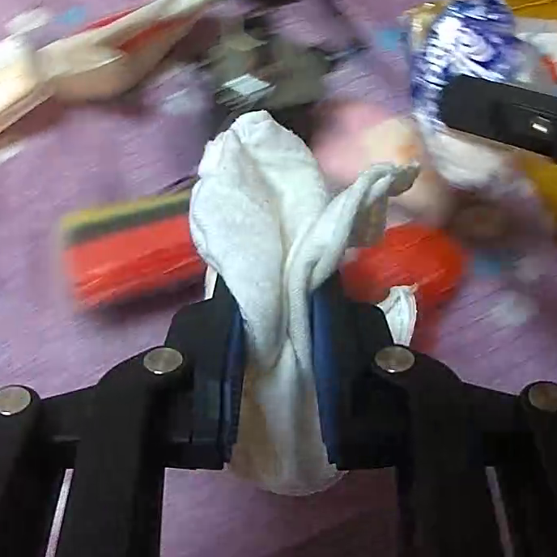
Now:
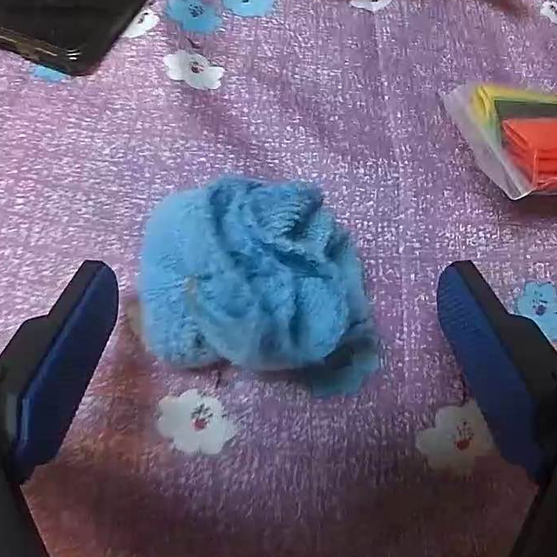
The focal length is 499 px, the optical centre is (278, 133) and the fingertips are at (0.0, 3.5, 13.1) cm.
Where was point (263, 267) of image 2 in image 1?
out of view
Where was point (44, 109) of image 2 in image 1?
out of view
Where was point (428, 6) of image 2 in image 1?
[55, 139]
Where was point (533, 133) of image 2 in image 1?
[93, 256]
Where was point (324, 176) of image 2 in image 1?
out of view
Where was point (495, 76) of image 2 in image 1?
[105, 191]
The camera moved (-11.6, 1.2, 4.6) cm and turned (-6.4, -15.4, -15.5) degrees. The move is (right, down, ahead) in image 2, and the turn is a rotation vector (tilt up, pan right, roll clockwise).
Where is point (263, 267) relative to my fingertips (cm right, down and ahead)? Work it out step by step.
Match in image 1: out of view, so can't triangulate
Depth ≈ 10.5 cm
Right of the camera = (x - centre x) · depth / focal length = (263 - 278) · 10.5 / 499 = -0.3 cm
Down from the camera = (y - centre y) · depth / focal length = (267 - 133) · 10.5 / 499 = 2.8 cm
Offset = (right, down, depth) - fingertips = (-0.3, 2.8, 10.5) - (0.0, 3.5, 13.1) = (-0.3, -0.7, -2.6) cm
Is that point where the fingertips would close? maybe
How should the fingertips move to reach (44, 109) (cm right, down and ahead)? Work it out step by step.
Match in image 1: out of view, so can't triangulate
Depth ≈ 16.3 cm
Right of the camera ≈ -8.3 cm
Down from the camera ≈ -0.8 cm
Offset = (right, down, depth) - fingertips = (-8.3, -0.8, 16.3) - (0.0, 3.5, 13.1) = (-8.3, -4.3, 3.2) cm
Is that point where the fingertips would close? no
